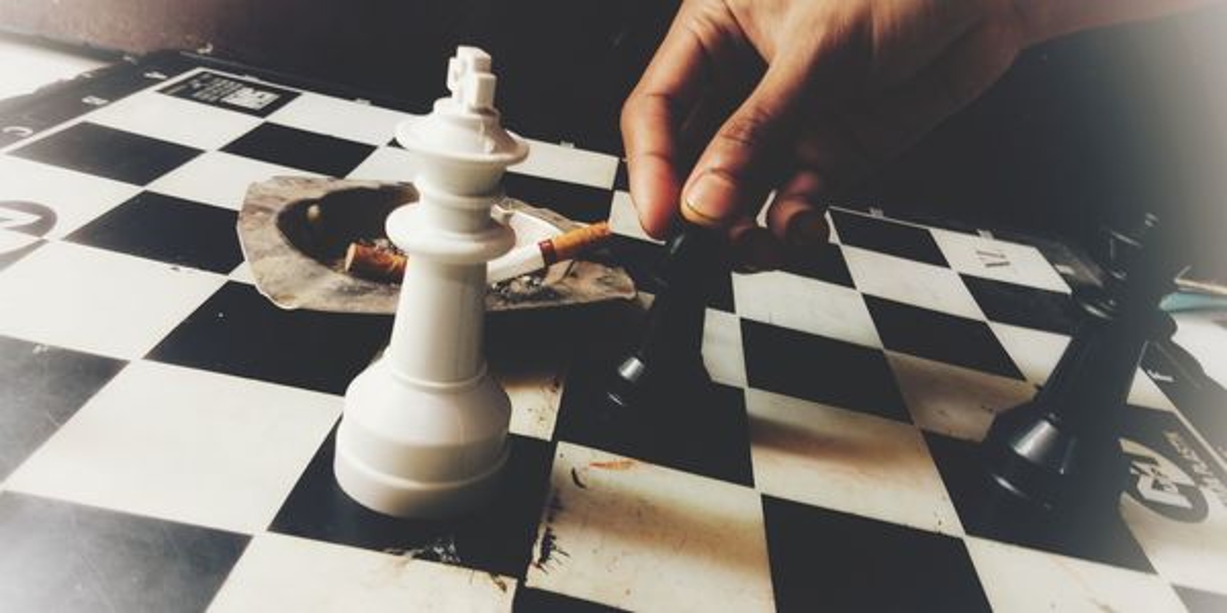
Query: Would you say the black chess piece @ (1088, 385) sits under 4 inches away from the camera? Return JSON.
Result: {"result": false}
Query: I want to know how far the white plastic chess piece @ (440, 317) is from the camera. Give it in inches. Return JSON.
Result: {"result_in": 8.2}
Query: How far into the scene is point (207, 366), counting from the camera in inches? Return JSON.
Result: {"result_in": 9.8}
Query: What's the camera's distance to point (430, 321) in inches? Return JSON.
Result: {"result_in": 8.2}
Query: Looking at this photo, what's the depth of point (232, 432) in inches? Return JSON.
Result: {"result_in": 9.1}
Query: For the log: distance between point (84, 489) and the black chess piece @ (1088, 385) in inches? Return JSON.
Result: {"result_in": 9.2}
